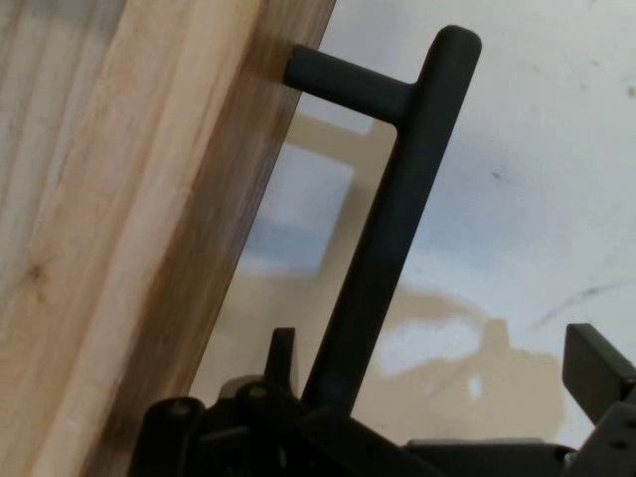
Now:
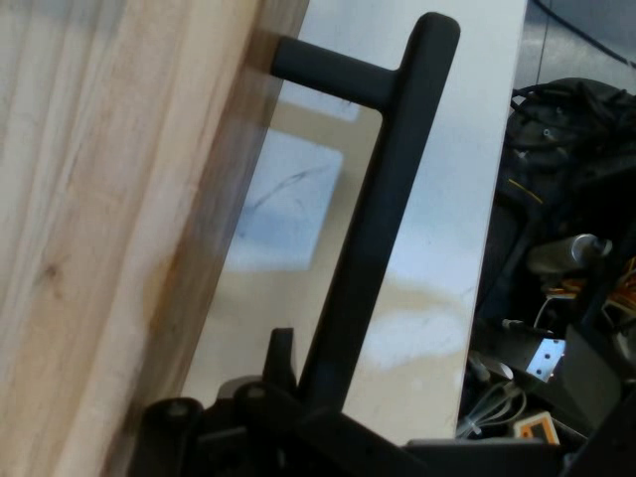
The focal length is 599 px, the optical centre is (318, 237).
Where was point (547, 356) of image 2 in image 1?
out of view
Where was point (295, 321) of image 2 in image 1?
hidden
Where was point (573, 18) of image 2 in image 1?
out of view
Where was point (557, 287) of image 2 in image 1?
out of view
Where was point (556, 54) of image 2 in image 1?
out of view
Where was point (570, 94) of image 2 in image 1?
out of view
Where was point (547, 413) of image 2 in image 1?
out of view
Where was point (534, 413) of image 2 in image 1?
out of view
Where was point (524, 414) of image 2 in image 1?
out of view
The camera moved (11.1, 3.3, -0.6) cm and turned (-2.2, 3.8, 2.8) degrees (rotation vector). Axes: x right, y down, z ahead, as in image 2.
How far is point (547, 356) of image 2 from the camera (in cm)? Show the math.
Match in image 1: out of view, so can't triangulate
Depth by eye ≈ 84.2 cm
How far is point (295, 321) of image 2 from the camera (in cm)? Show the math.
Match in image 1: hidden, so can't triangulate
Depth by eye ≈ 26.0 cm
